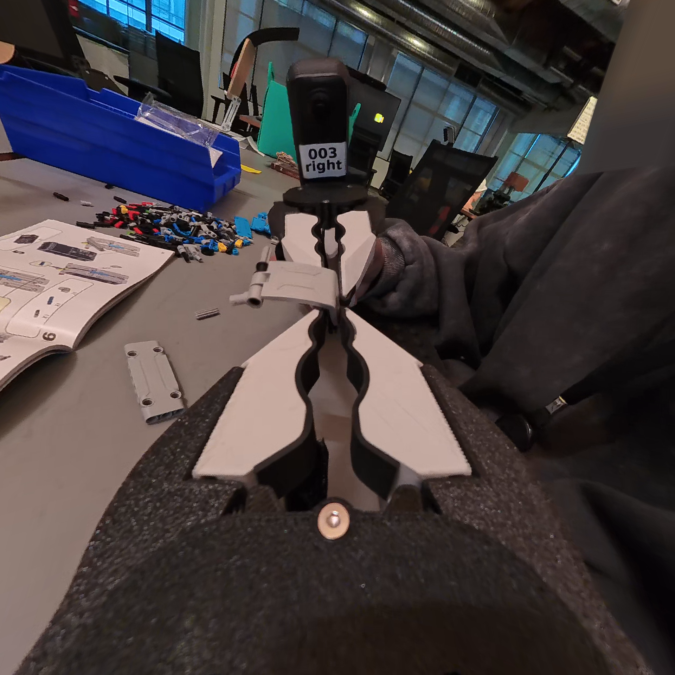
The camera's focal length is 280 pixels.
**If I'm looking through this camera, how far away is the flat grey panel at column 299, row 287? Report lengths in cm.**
13.0

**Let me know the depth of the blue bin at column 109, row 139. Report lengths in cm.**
40.8

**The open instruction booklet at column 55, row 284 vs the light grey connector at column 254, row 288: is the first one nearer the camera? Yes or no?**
No.

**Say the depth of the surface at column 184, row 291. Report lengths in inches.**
11.9

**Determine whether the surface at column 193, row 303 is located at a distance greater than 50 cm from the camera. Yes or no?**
No.

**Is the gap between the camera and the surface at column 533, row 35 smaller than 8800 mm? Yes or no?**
Yes.

